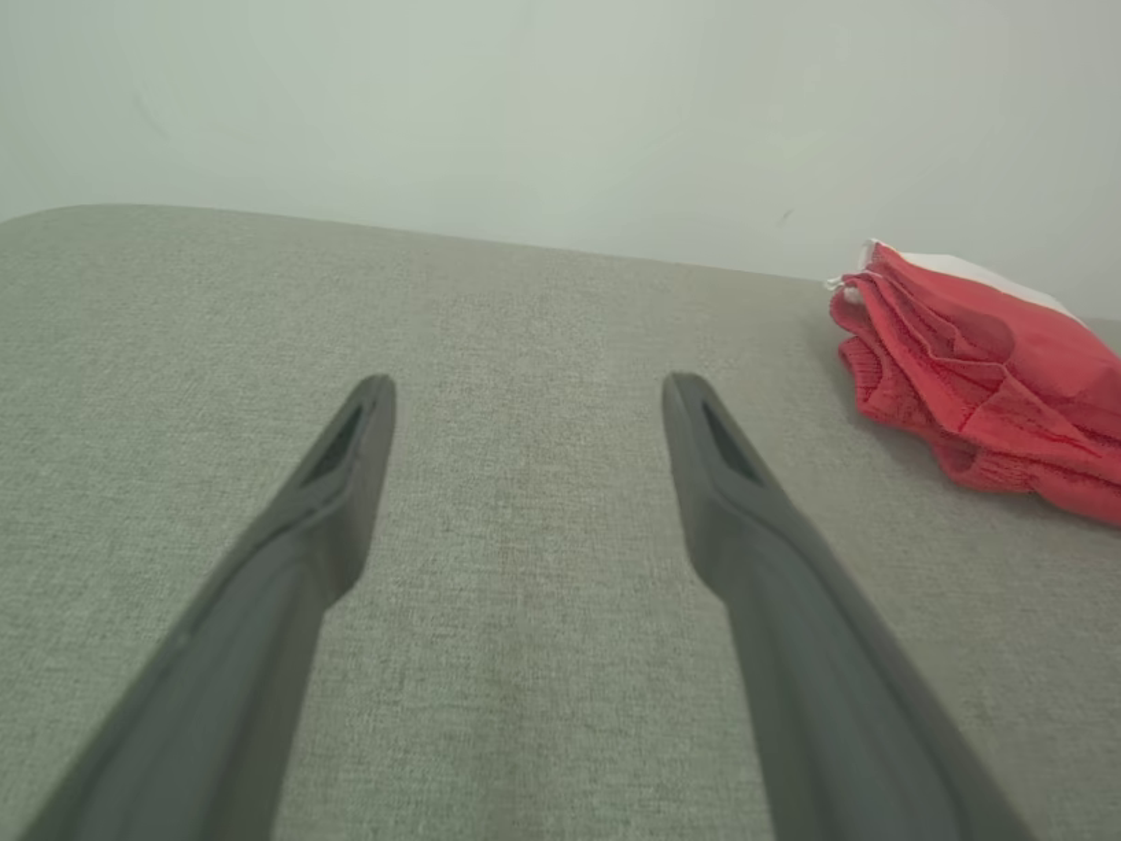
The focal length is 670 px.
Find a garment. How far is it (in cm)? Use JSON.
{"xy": [987, 372], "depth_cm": 26.9}
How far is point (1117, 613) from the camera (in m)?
0.23
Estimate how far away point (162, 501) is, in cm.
22.7
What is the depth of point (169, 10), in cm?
52.7
